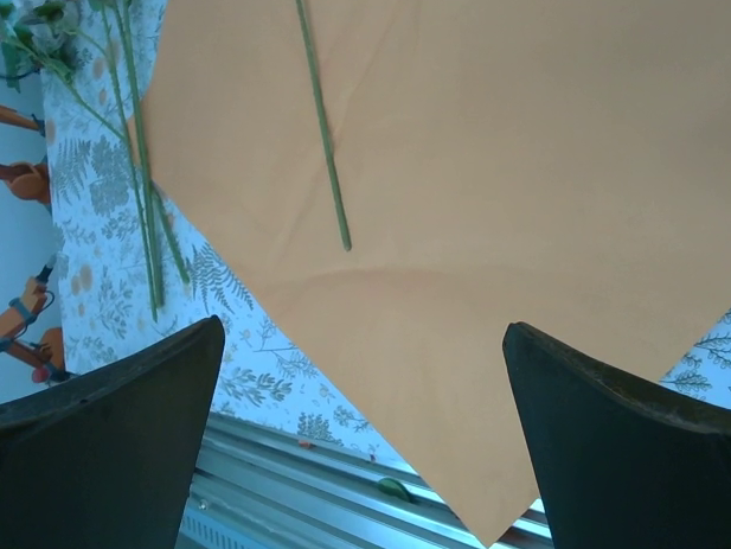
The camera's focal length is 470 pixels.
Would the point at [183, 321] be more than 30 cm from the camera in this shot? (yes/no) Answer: yes
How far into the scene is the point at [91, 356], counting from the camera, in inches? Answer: 26.7 in or so.
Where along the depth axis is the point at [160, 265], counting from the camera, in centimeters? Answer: I'd say 54.5 cm.
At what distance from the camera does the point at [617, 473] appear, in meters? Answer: About 0.083 m from the camera.
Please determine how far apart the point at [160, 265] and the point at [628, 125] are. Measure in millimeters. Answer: Approximately 489 mm.
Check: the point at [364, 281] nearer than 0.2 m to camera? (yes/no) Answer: no
